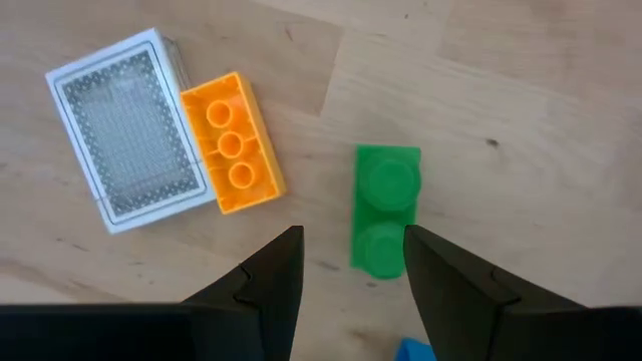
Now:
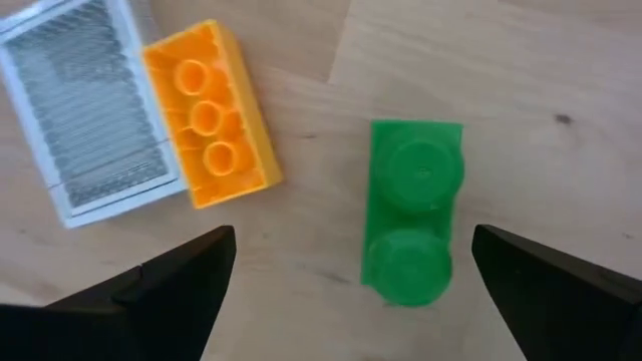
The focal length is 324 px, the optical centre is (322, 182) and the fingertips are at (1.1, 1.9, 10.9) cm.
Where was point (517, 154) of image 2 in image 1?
[460, 168]
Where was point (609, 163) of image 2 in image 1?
[524, 174]
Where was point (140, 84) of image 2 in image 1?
[176, 118]
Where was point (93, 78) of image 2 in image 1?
[136, 113]
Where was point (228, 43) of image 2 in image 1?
[247, 89]
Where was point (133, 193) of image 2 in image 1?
[169, 203]
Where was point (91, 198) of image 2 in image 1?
[132, 208]
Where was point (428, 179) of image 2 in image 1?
[397, 189]
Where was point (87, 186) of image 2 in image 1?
[129, 198]
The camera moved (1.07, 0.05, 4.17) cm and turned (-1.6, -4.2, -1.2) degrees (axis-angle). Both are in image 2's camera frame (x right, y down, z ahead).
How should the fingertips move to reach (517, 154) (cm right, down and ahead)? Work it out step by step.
Match in image 1: (460, 168)
Lens distortion: small
Corrected for the turn = (460, 168) rotated by (1.6, 4.2, 1.2) degrees = (490, 162)
Disparity in x = 490 − 517 = -27 px
Pixels from centre = 490 − 322 = 168 px
Depth = (focal length × move right − pixels from centre × move ahead) ÷ disparity = (324 × 1.07 − 168 × 4.17) ÷ (-27) = (346.68 − 700.56) ÷ (-27) = -353.88 ÷ (-27) = 13.1 cm
Right of the camera = (x − centre x) × depth ÷ focal length = (517 − 322) × 13.1 ÷ 324 = 7.9 cm
Down from the camera = (y − centre y) × depth ÷ focal length = (154 − 182) × 13.1 ÷ 324 = -1.1 cm
From the fingertips = (right, down, depth) − fingertips = (7.9, -1.1, 13.1) − (1.1, 1.9, 10.9) = (6.8, -3.0, 2.2) cm
Between the fingers? no
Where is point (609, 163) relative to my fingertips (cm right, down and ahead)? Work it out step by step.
Match in image 1: (524, 174)
Lens distortion: small
Corrected for the turn = (524, 174) rotated by (1.6, 4.2, 1.2) degrees = (559, 169)
Disparity in x = 559 − 609 = -50 px
Pixels from centre = 559 − 322 = 237 px
Depth = (focal length × move right − pixels from centre × move ahead) ÷ disparity = (324 × 1.07 − 237 × 4.17) ÷ (-50) = (346.68 − 988.29) ÷ (-50) = -641.61 ÷ (-50) = 12.8 cm
Right of the camera ≈ 11.5 cm
Down from the camera ≈ -0.7 cm
From the fingertips = (right, down, depth) − fingertips = (11.5, -0.7, 12.8) − (1.1, 1.9, 10.9) = (10.4, -2.6, 1.9) cm
Between the fingers? no
